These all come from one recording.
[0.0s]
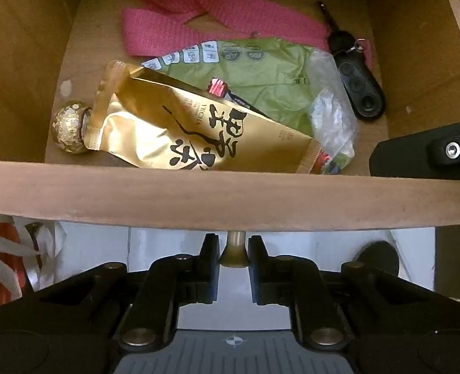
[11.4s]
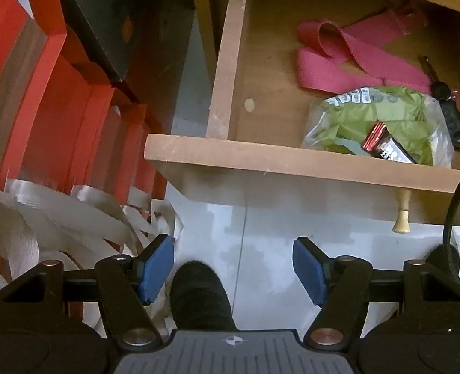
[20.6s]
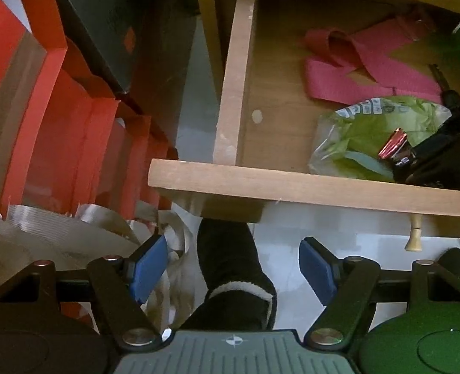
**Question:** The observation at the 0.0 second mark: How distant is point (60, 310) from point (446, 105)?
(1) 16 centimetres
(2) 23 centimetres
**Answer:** 2

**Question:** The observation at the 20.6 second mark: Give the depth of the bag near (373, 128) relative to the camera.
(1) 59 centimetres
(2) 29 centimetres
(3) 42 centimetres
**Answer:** 2

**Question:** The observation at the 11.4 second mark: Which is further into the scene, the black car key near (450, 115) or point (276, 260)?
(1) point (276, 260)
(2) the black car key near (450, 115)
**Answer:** 1

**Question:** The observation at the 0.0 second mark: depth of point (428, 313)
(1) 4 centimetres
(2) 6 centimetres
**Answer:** 2

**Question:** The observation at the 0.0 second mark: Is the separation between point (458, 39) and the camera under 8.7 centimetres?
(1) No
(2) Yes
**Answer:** 1

